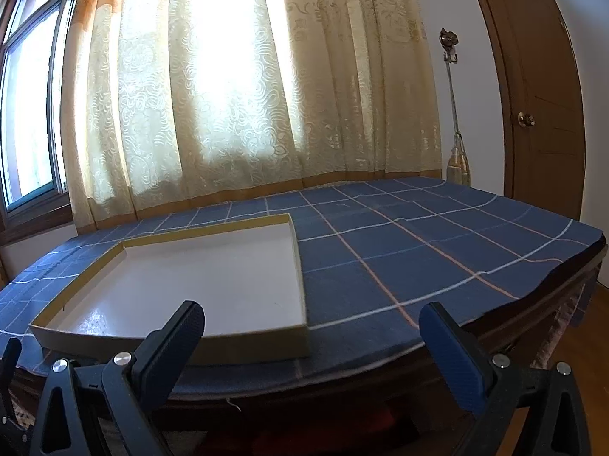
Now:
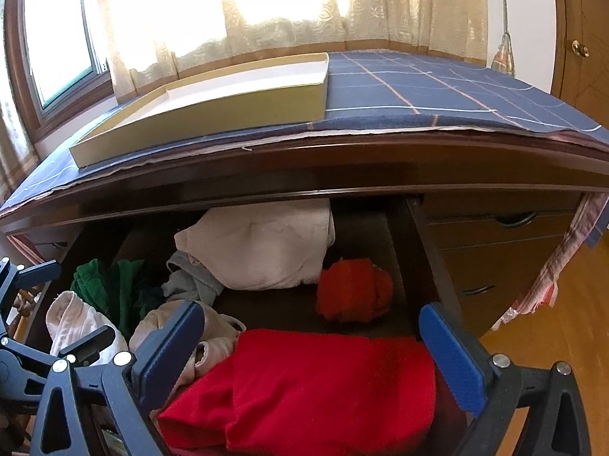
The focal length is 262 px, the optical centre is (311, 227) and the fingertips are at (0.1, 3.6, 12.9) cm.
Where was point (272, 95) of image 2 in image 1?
[253, 336]
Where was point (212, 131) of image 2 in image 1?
[187, 365]
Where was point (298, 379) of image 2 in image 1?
out of view
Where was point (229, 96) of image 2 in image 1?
[206, 335]
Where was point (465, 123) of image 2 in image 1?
[457, 320]
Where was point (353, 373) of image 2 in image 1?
out of view
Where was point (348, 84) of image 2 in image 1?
[320, 263]
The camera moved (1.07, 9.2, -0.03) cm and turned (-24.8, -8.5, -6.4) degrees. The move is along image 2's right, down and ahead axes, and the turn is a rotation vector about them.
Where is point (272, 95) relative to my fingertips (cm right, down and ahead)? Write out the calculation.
In image 1: (253, 336)
Lens distortion: too large to triangulate
Estimated depth ≈ 17.0 cm
Right of the camera ≈ -2.9 cm
Down from the camera ≈ -9.5 cm
Offset = (right, down, depth) − fingertips = (-2.9, -9.5, 17.0) − (0.1, 3.6, 12.9) = (-3.0, -13.1, 4.1) cm
Between the fingers? no
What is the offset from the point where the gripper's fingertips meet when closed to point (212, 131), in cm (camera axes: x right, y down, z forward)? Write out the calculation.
In image 1: (187, 365)
Lens distortion: too large to triangulate
Estimated depth ≈ 19.1 cm
Right of the camera ≈ -8.0 cm
Down from the camera ≈ -7.8 cm
Offset = (right, down, depth) − fingertips = (-8.0, -7.8, 19.1) − (0.1, 3.6, 12.9) = (-8.1, -11.4, 6.2) cm
Between the fingers? no
